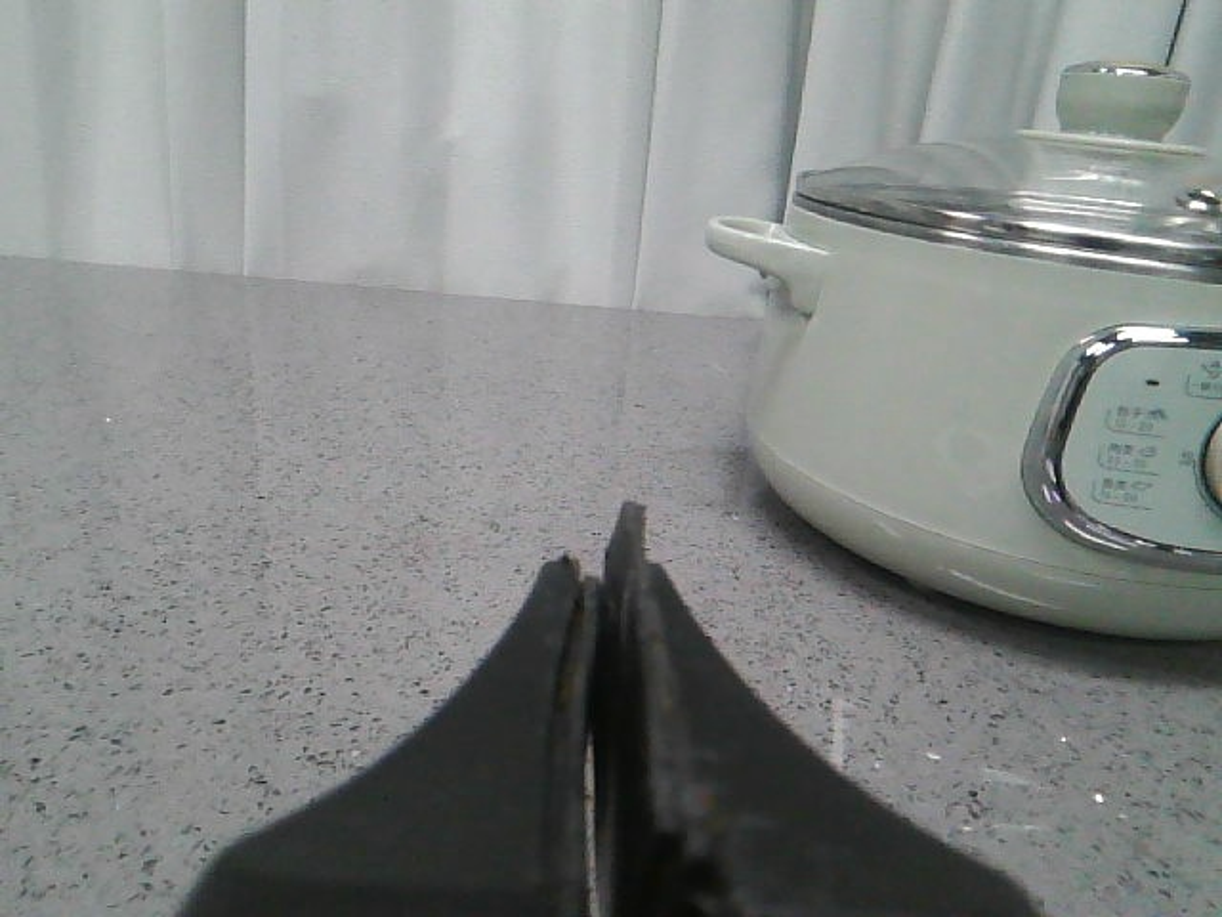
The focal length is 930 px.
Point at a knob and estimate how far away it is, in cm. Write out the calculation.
Location: (1104, 96)
Opposite edges: (1118, 135), (1125, 63)
Size in the image = √((1125 − 1118)² + (135 − 63)²) = 72 px
Real size ≈ 2.6 cm
Distance from the camera = focal length × real size / size in the image = 930 × 2.6 / 72 = 33.6 cm
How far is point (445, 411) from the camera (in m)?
0.502
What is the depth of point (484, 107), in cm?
73.4
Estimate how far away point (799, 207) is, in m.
0.375
